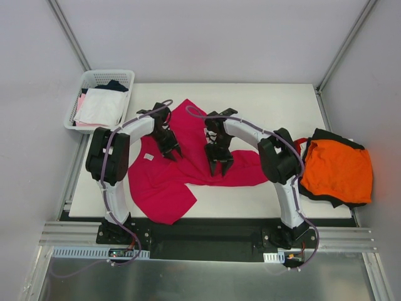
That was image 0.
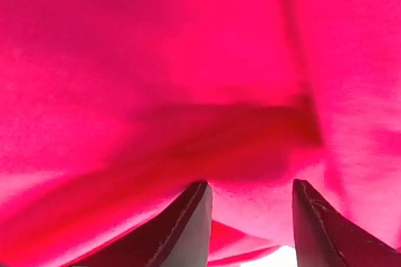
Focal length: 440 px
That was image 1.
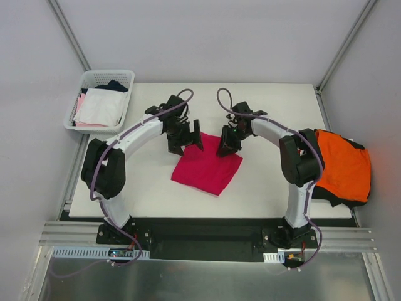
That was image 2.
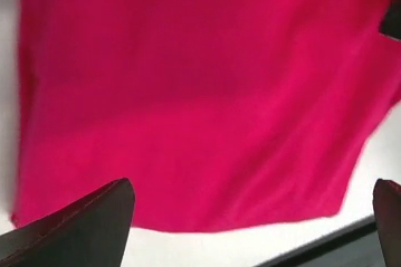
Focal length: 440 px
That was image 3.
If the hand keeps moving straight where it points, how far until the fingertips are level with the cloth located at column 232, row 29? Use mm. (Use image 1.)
Around 21 mm forward.
